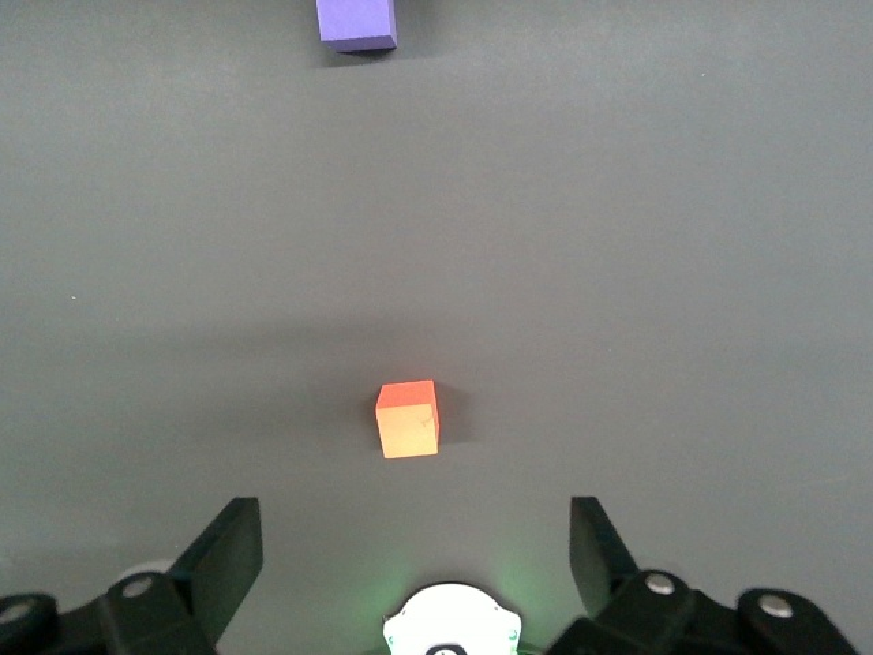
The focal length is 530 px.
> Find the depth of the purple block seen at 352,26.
It's 44.4 centimetres away.
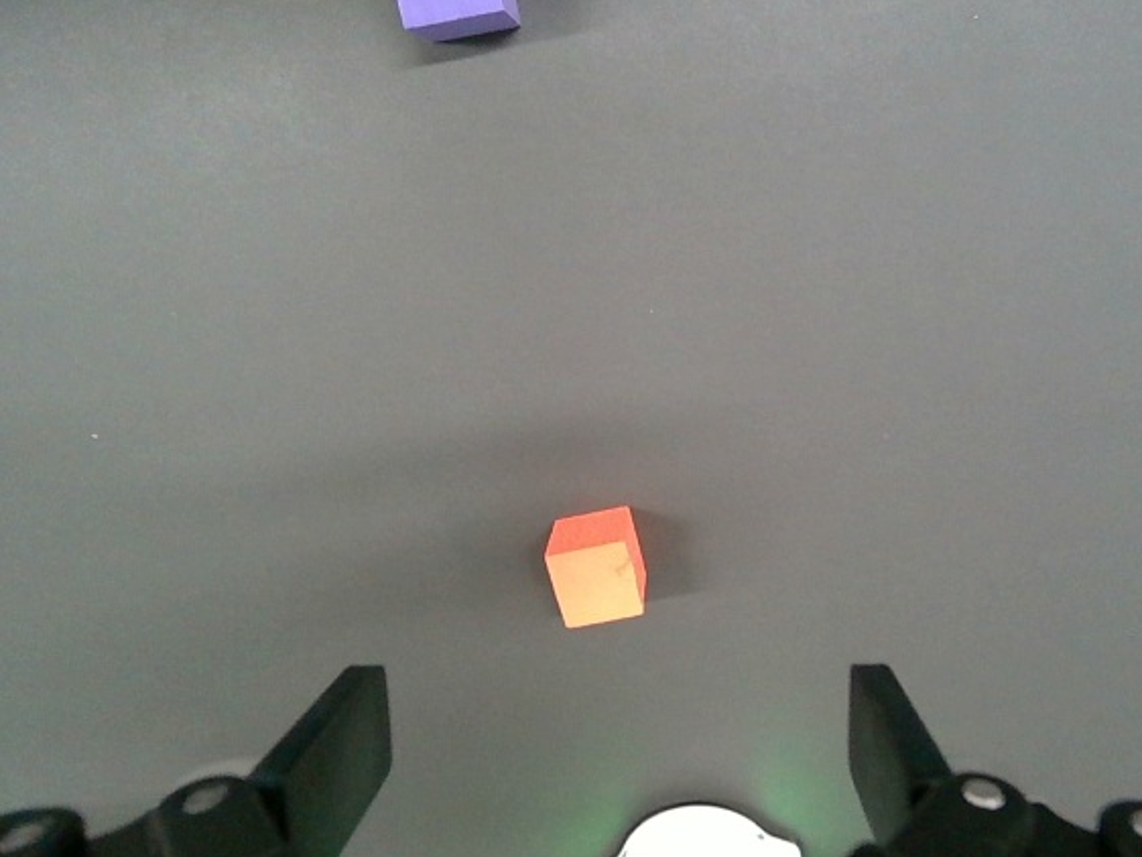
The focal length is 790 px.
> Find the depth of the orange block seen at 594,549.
It's 56.2 centimetres away.
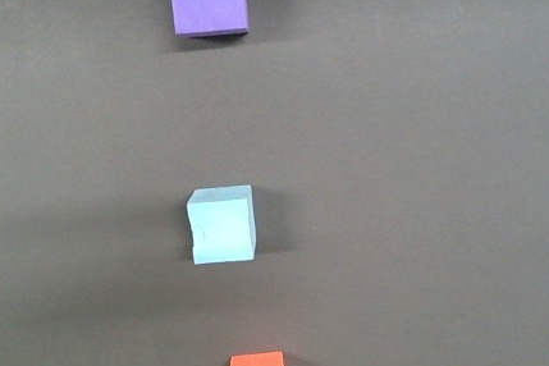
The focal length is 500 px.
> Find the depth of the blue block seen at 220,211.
It's 45.1 centimetres away.
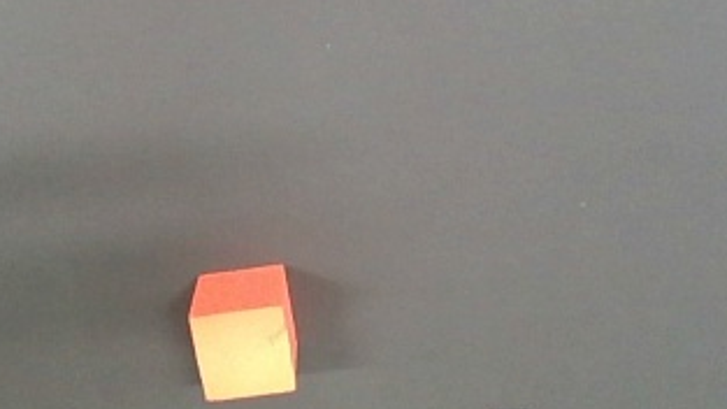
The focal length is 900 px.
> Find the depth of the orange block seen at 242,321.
It's 56.3 centimetres away.
